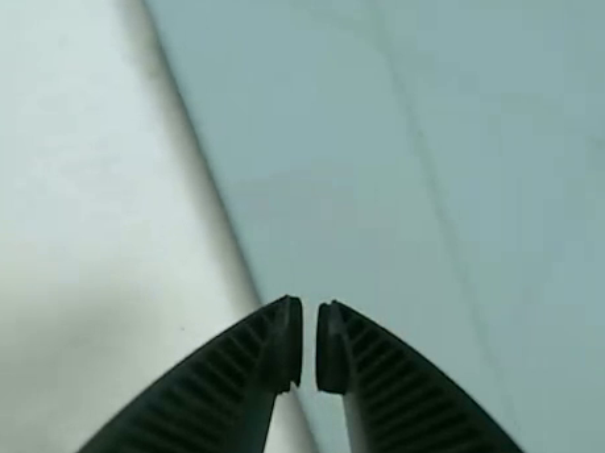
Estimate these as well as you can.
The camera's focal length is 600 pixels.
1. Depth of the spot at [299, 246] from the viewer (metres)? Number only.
0.198
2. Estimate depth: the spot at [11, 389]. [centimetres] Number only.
19.1
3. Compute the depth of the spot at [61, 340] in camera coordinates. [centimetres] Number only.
19.2
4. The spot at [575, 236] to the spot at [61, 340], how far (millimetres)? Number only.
180
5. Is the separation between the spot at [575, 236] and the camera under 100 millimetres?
Nope.
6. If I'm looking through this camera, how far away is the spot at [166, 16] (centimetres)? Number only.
19.0
